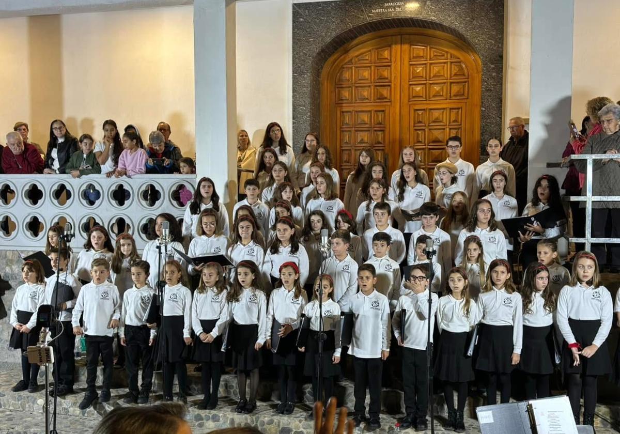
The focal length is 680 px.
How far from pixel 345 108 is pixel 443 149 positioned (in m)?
1.73

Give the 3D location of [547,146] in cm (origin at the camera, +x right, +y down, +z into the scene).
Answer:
(254, -75, 727)

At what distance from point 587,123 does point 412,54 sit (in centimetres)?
396

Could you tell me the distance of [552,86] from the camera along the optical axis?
7.24 meters

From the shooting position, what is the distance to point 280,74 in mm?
10836

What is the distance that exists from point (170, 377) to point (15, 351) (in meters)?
3.15

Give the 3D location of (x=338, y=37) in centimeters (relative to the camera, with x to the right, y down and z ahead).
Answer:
(45, -281, 1070)

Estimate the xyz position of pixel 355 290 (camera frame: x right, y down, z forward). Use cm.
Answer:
(46, 74, 681)

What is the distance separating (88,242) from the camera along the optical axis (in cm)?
794

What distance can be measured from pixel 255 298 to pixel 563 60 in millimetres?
4075

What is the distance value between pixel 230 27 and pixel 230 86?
746 mm

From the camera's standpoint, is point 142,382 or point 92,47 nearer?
point 142,382

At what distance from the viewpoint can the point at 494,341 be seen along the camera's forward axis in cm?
619

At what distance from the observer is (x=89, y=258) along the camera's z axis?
26.0 ft

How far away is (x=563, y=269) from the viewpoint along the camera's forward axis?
6605 millimetres

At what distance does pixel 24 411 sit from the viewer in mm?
7340

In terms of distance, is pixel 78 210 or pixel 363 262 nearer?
pixel 363 262

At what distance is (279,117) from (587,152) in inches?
214

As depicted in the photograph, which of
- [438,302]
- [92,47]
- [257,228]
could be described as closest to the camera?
[438,302]

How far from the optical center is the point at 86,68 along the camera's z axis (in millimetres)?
11734

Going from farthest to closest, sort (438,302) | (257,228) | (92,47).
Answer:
1. (92,47)
2. (257,228)
3. (438,302)

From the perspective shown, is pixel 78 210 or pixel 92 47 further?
pixel 92 47

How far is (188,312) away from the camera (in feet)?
22.6
